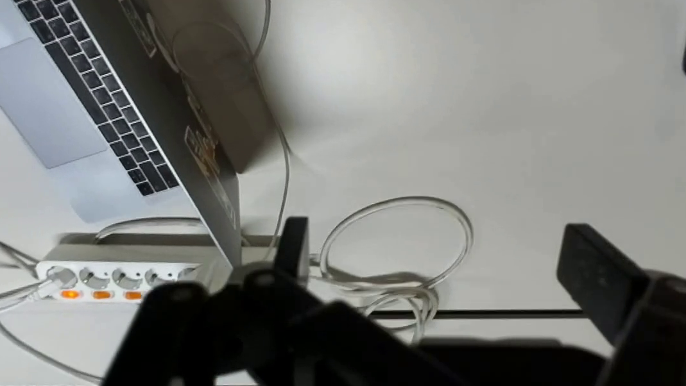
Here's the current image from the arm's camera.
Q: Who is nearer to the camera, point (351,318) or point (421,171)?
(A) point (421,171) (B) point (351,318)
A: (B) point (351,318)
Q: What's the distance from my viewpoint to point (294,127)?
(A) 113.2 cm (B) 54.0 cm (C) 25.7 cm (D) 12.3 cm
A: (B) 54.0 cm
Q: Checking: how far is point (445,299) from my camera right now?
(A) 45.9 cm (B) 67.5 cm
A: (B) 67.5 cm
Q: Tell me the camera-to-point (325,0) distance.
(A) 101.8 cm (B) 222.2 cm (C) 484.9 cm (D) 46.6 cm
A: (D) 46.6 cm
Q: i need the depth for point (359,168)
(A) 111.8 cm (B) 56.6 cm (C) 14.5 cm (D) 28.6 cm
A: (B) 56.6 cm
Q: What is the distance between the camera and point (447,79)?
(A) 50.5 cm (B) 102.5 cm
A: (A) 50.5 cm
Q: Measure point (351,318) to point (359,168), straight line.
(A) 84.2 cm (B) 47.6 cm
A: (B) 47.6 cm
